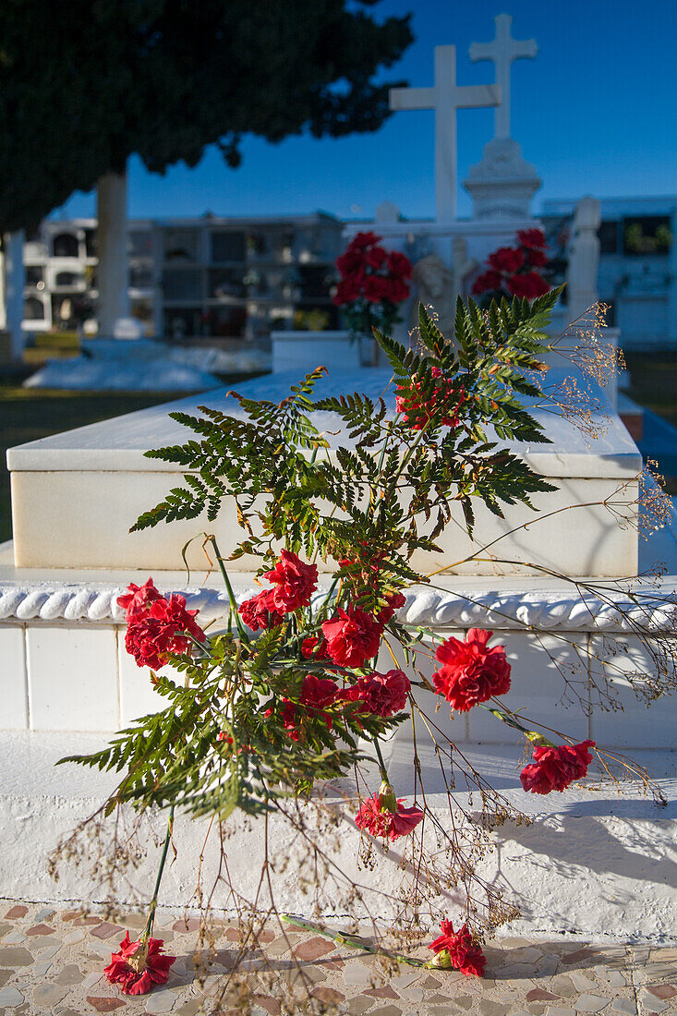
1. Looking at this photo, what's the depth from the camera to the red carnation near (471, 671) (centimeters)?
160 cm.
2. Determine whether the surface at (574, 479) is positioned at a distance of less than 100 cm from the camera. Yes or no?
No.
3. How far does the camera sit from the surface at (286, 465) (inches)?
68 in.
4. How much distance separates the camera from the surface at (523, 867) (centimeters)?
171 cm.
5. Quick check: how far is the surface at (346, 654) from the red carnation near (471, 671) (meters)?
0.14 m.
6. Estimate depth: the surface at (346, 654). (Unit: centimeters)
164 cm.
